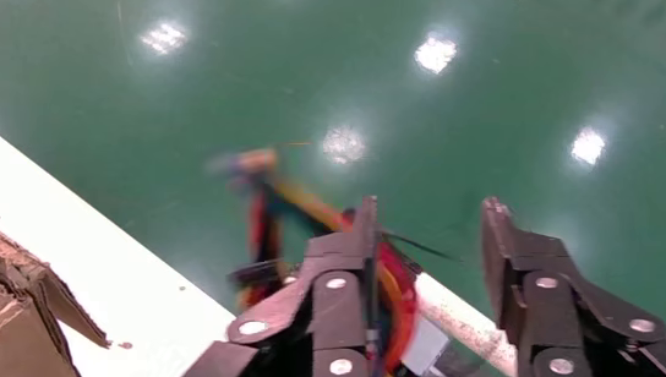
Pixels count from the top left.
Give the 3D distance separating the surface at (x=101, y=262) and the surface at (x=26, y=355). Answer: In the real scene, the surface at (x=101, y=262) and the surface at (x=26, y=355) are separated by 0.326 m, point to point.
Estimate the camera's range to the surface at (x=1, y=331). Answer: The distance from the camera to the surface at (x=1, y=331) comes out to 0.231 m.
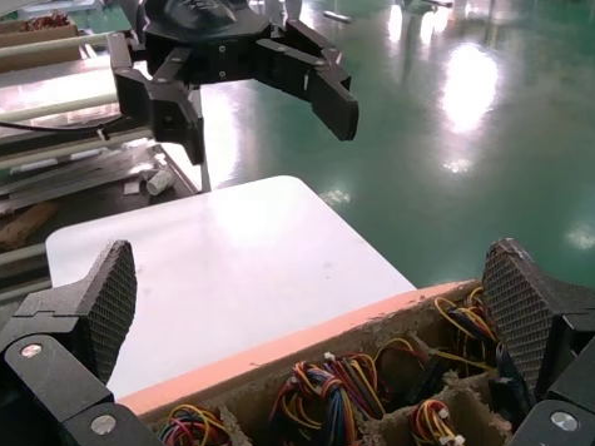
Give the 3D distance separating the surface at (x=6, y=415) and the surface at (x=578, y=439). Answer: In the real scene, the surface at (x=6, y=415) and the surface at (x=578, y=439) are separated by 0.091 m, point to point.
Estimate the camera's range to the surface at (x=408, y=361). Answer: The distance from the camera to the surface at (x=408, y=361) comes out to 0.504 m.
